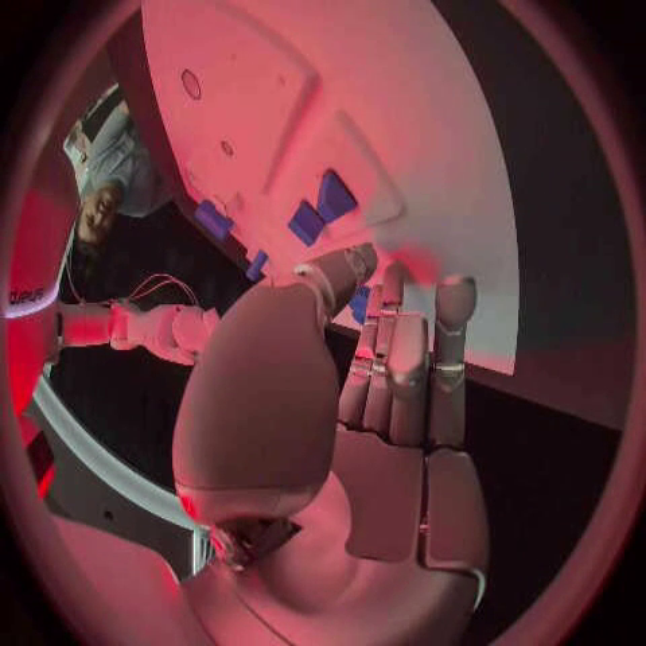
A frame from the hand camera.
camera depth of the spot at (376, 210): 9.5 centimeters
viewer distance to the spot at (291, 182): 11.8 centimeters
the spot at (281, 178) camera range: 12.2 centimeters
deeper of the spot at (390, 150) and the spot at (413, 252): the spot at (413, 252)
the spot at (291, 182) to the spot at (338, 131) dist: 5.8 centimeters
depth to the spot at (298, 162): 10.0 centimeters
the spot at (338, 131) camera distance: 7.0 centimeters
